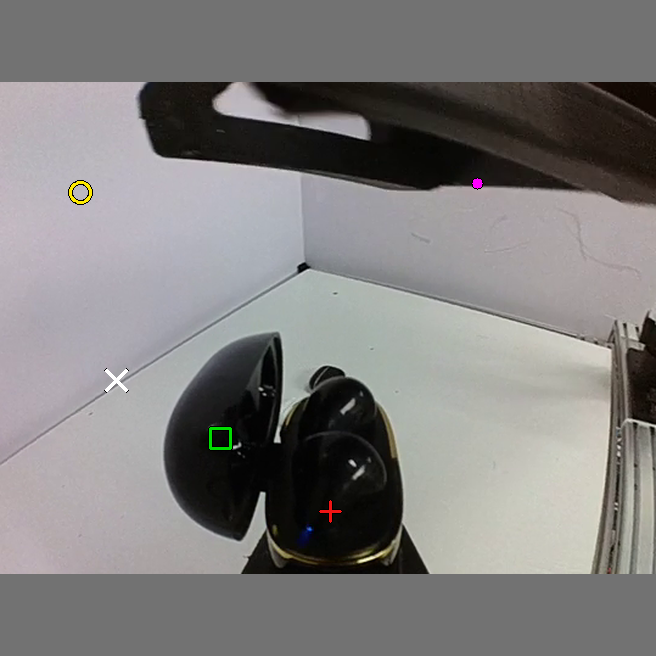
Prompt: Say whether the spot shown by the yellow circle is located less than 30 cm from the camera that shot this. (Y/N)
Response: N

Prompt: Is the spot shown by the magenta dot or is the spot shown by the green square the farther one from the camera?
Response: spot shown by the magenta dot

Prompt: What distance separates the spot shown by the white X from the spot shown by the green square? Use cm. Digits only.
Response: 67.1

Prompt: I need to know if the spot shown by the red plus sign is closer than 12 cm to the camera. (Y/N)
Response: Y

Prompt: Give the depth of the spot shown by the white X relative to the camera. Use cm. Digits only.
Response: 64.4

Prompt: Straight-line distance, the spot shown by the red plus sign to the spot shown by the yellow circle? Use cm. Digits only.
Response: 60.7

